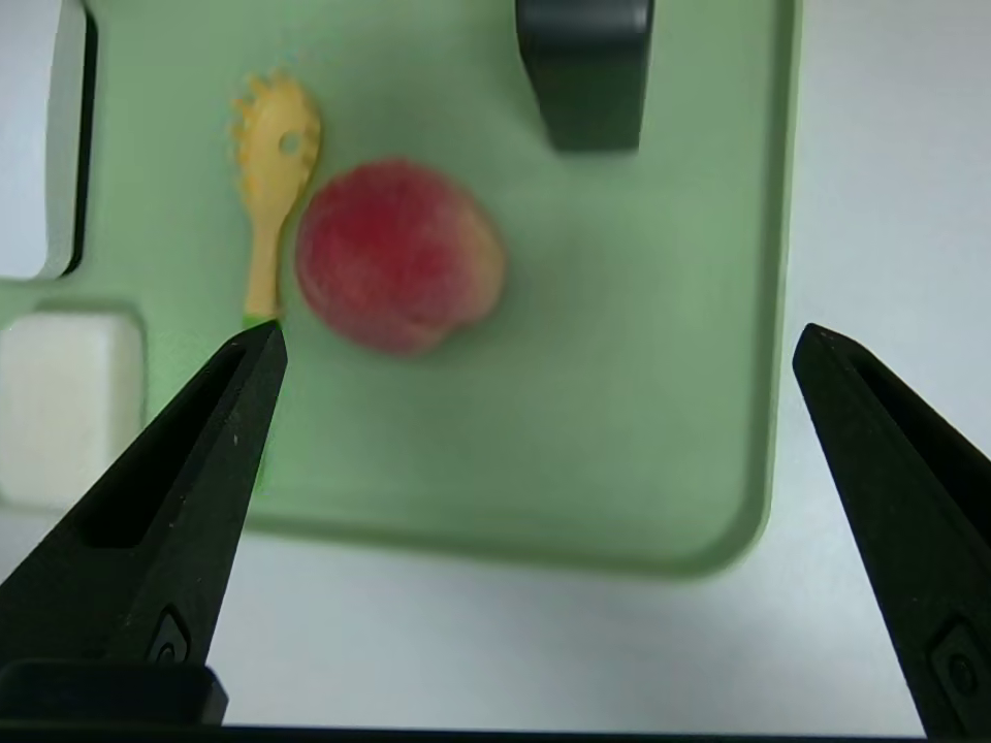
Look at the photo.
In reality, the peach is 2.7in wide.
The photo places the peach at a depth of 8.4in.
